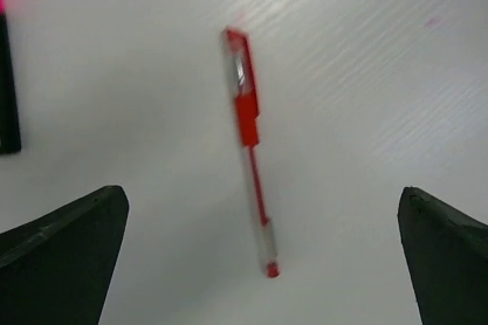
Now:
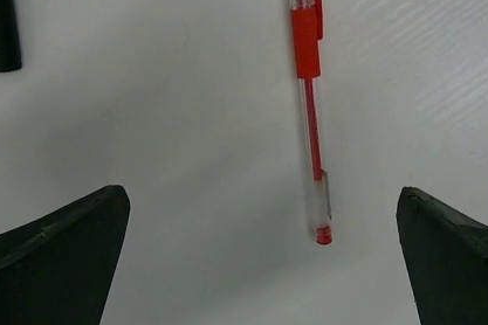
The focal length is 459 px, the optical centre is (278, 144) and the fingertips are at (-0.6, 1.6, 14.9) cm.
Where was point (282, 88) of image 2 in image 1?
[230, 155]
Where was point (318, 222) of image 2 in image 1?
[267, 259]
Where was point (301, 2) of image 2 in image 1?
[241, 91]
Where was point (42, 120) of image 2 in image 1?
[38, 191]
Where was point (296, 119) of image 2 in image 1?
[243, 179]
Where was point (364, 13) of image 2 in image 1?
[290, 93]
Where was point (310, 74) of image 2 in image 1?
[252, 143]
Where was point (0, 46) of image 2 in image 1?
[5, 133]
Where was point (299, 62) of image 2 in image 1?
[242, 135]
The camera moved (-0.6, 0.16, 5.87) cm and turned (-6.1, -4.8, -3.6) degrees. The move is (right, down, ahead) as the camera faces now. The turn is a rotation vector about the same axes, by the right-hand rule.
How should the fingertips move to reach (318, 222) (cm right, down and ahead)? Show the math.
In image 1: (267, 259)
Lens distortion: small
With the camera's turn undone = (267, 259) rotated by (6.1, 4.8, 3.6) degrees = (300, 209)
Parallax in x = 300 − 318 = -18 px
Pixels from centre = 300 − 278 = 22 px
Depth = (focal length × move right − pixels from centre × move ahead) ÷ parallax = (459 × (-0.6) − 22 × 5.87) ÷ (-18) = (-275.4 − 129.14) ÷ (-18) = -404.54 ÷ (-18) = 22.5 cm
Right of the camera = (x − centre x) × depth ÷ focal length = (318 − 278) × 22.5 ÷ 459 = 2.0 cm
Down from the camera = (y − centre y) × depth ÷ focal length = (222 − 144) × 22.5 ÷ 459 = 3.8 cm
From the fingertips = (right, down, depth) − fingertips = (2.0, 3.8, 22.5) − (-0.6, 1.6, 14.9) = (2.6, 2.2, 7.6) cm
Is that point where the fingertips would close? no
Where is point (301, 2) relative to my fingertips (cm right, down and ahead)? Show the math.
In image 1: (241, 91)
Lens distortion: small
With the camera's turn undone = (241, 91) rotated by (6.1, 4.8, 3.6) degrees = (284, 40)
Parallax in y = 40 − 2 = 38 px
Pixels from centre = 40 − 144 = -104 px
Depth = (focal length × move down − pixels from centre × move ahead) ÷ parallax = (459 × 0.16 − (-104) × 5.87) ÷ 38 = (73.44 − (-610.48)) ÷ 38 = 683.92 ÷ 38 = 18.0 cm
Right of the camera = (x − centre x) × depth ÷ focal length = (301 − 278) × 18.0 ÷ 459 = 0.9 cm
Down from the camera = (y − centre y) × depth ÷ focal length = (2 − 144) × 18.0 ÷ 459 = -5.6 cm
From the fingertips = (right, down, depth) − fingertips = (0.9, -5.6, 18.0) − (-0.6, 1.6, 14.9) = (1.5, -7.2, 3.1) cm
Is that point where the fingertips would close? no
